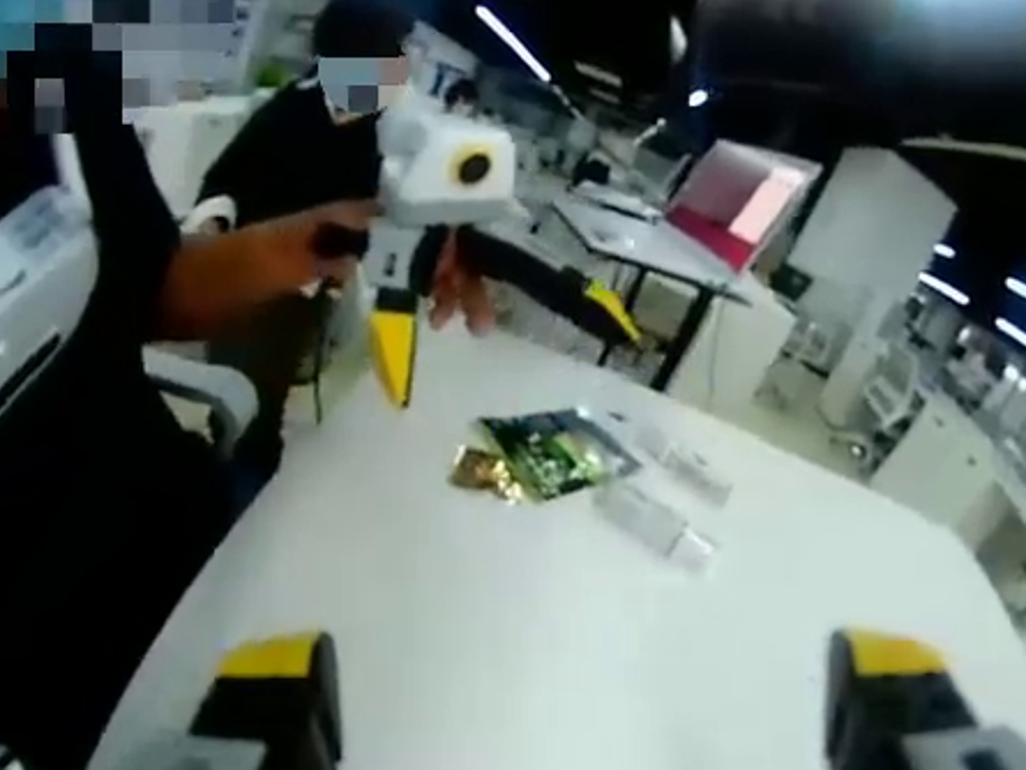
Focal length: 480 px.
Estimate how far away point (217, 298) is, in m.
0.297
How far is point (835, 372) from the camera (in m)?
3.644
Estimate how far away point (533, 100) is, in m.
4.854
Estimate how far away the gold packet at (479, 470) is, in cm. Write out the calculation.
Real size ≈ 6.1 cm
Edge pixels: (453, 463), (517, 481)
Size in the image = √((517 - 453)² + (481 - 463)²) = 66 px
Distance = focal length · real size / size in the image = 480 · 6.1 / 66 = 44.4 cm
